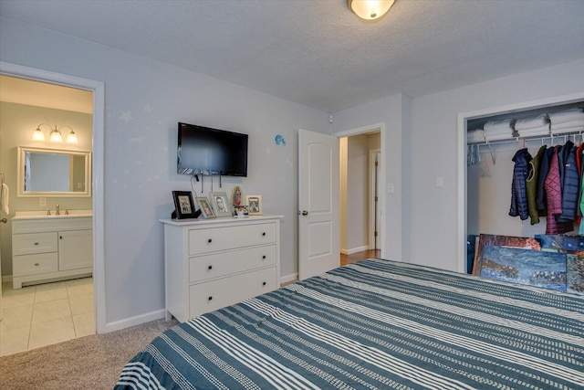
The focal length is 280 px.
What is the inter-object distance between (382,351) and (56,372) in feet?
7.14

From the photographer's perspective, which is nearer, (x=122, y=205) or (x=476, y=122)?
(x=122, y=205)

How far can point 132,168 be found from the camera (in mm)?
2502

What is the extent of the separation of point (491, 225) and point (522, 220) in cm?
35

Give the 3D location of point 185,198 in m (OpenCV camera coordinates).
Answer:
(-1.00, 0.03, 2.67)

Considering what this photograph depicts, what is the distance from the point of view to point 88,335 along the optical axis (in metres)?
2.34

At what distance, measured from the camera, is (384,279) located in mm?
1610

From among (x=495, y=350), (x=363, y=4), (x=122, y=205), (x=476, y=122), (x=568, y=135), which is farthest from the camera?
(x=476, y=122)

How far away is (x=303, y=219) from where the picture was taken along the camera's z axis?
3.73 meters

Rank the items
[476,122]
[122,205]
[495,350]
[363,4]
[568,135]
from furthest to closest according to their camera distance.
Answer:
[476,122] → [568,135] → [122,205] → [363,4] → [495,350]

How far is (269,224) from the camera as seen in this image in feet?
9.63

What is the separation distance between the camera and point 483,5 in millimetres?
1818

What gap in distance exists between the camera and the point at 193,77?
2855mm

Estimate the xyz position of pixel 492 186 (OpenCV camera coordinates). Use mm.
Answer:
(2569, -105, 3648)

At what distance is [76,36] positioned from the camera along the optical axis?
223 centimetres

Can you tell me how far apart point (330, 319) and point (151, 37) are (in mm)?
2404

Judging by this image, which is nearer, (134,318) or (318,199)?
(134,318)

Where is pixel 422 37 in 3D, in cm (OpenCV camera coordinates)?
(101, -121, 220)

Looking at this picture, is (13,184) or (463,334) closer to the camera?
(463,334)

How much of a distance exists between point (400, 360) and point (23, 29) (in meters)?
3.05

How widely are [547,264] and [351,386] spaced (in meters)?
3.30

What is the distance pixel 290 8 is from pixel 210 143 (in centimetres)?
149

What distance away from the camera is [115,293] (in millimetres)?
2424
